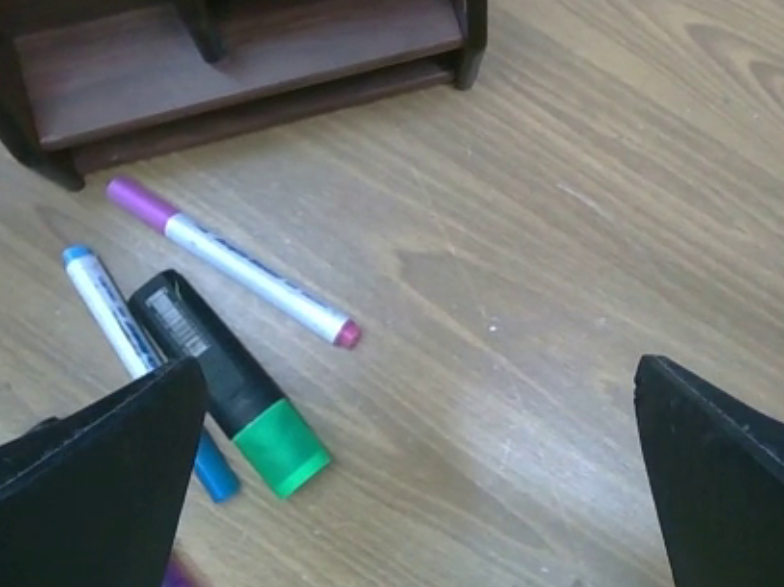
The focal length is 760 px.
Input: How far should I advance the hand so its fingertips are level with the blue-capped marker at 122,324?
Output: 0.105 metres
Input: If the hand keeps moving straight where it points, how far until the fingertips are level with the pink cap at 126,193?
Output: 0.153 metres
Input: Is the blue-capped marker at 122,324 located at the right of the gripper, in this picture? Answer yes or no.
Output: No
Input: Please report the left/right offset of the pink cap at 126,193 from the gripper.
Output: Left: 0.128 metres
